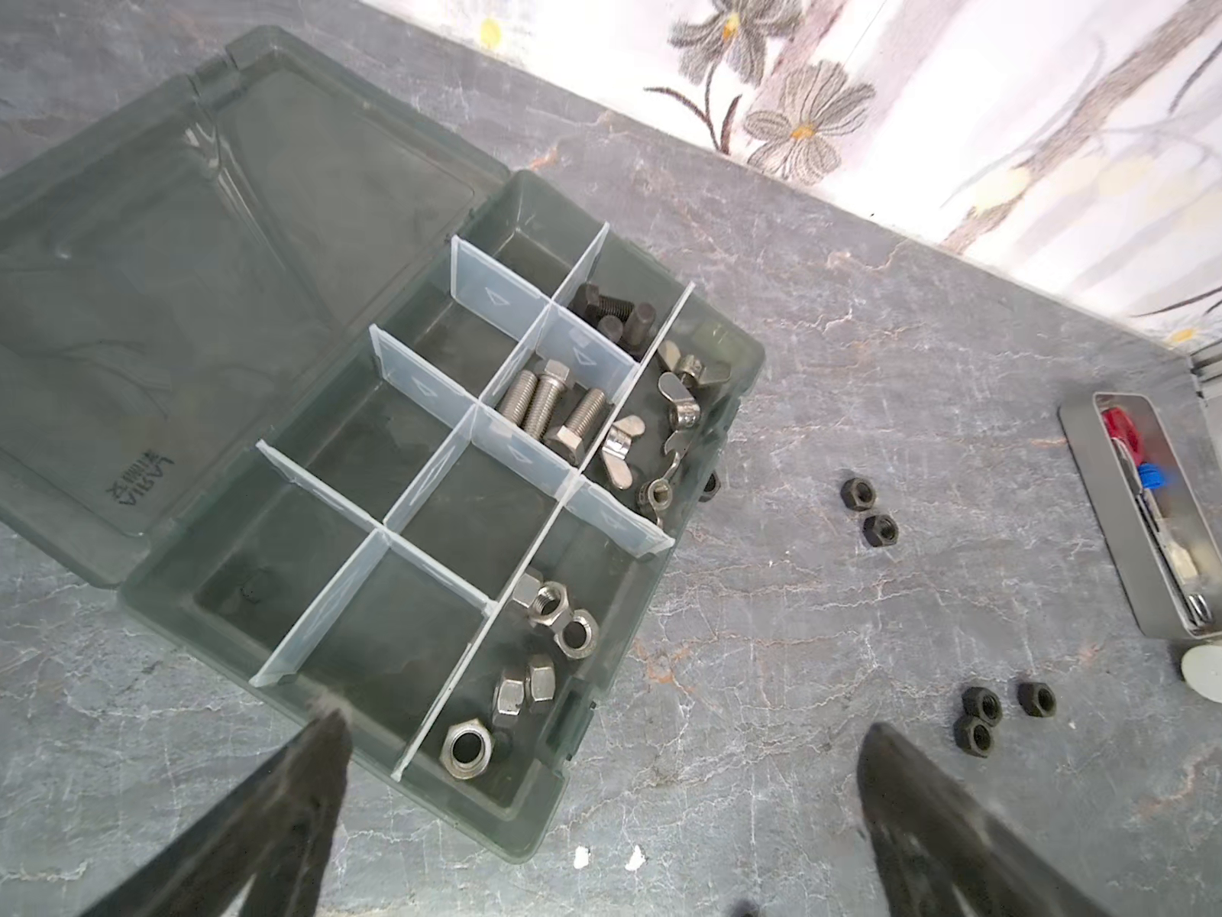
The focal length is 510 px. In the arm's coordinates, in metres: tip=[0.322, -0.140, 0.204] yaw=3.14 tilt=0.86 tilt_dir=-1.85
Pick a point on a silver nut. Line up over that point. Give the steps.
Silver nut: pixel (465, 756)
Spot straight below the gripper: (481, 687)
Offset right in the image: about -0.007 m
Offset up in the image: about -0.029 m
Image right, in the arm's axes = (cos(yaw), sin(yaw)) = (cos(3.14), sin(3.14)) = (-1.000, 0.002)
Image up, in the arm's axes = (-sin(yaw), cos(yaw)) = (-0.002, -1.000)
Move = offset right * image right + offset up * image up = -0.007 * (-1.000, 0.002) + (-0.029) * (-0.002, -1.000) = (0.007, 0.029) m
Goal = tip + move = (0.322, -0.140) + (0.007, 0.029) = (0.329, -0.111) m
Length of the move = sqrt(0.007^2 + 0.029^2) = 0.030 m
Lined up before moving (within 0.02 m)? 0.030 >= 0.02, so no
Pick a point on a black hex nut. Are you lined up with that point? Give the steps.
Black hex nut: pixel (979, 701)
Spot straight below the gripper: (481, 687)
Offset right in the image: about 0.329 m
Offset up in the image: about -0.015 m
Image right, in the arm's axes = (cos(yaw), sin(yaw)) = (cos(3.14), sin(3.14)) = (-1.000, 0.002)
Image up, in the arm's axes = (-sin(yaw), cos(yaw)) = (-0.002, -1.000)
Move = offset right * image right + offset up * image up = 0.329 * (-1.000, 0.002) + (-0.015) * (-0.002, -1.000) = (-0.329, 0.016) m
Goal = tip + move = (0.322, -0.140) + (-0.329, 0.016) = (-0.007, -0.124) m
Length of the move = sqrt((-0.329)^2 + 0.016^2) = 0.329 m
Lined up (within 0.02 m)? 0.329 >= 0.02, so no
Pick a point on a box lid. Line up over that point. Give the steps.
Box lid: pixel (108, 319)
Spot straight below the gripper: (481, 687)
Offset right in the image: about -0.209 m
Offset up in the image: about 0.174 m
Image right, in the arm's axes = (cos(yaw), sin(yaw)) = (cos(3.14), sin(3.14)) = (-1.000, 0.002)
Image up, in the arm's axes = (-sin(yaw), cos(yaw)) = (-0.002, -1.000)
Move = offset right * image right + offset up * image up = -0.209 * (-1.000, 0.002) + 0.174 * (-0.002, -1.000) = (0.209, -0.174) m
Goal = tip + move = (0.322, -0.140) + (0.209, -0.174) = (0.531, -0.314) m
Length of the move = sqrt(0.209^2 + (-0.174)^2) = 0.272 m
Lined up before moving (within 0.02 m)? 0.272 >= 0.02, so no
